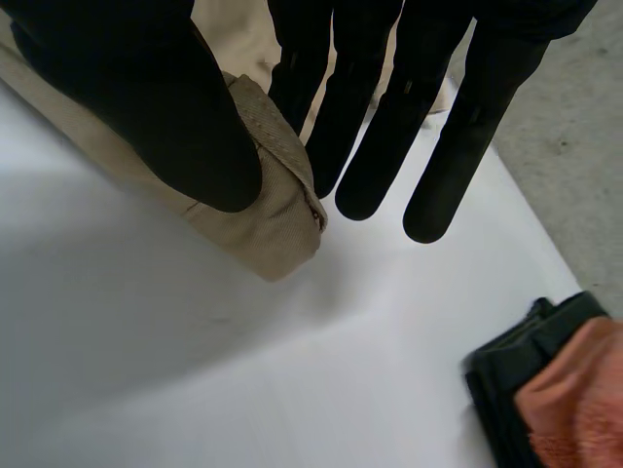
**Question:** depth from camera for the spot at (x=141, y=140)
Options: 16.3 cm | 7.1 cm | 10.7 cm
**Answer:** 7.1 cm

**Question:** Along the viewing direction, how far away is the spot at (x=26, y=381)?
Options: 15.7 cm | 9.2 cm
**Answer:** 9.2 cm

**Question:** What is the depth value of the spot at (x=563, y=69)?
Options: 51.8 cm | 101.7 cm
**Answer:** 51.8 cm

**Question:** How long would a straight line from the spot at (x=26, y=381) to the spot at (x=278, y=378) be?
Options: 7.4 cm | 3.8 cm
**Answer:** 7.4 cm

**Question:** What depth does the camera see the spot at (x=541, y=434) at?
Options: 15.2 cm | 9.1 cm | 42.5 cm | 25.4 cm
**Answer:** 15.2 cm

